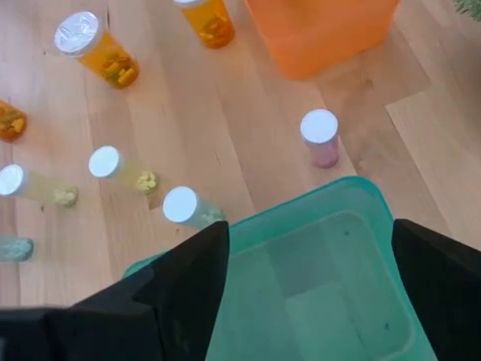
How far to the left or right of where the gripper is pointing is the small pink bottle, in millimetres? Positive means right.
14
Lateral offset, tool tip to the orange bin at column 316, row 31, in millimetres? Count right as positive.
14
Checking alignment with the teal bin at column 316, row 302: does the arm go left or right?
right
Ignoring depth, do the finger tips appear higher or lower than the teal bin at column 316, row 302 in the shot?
higher
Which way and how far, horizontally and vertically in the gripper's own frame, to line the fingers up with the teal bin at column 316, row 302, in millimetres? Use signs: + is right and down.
(14, 123)
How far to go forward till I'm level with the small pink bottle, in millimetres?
134
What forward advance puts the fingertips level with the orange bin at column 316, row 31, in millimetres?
183
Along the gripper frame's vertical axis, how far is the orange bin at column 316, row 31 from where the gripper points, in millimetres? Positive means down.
-76
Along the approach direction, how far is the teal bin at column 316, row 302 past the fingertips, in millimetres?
109
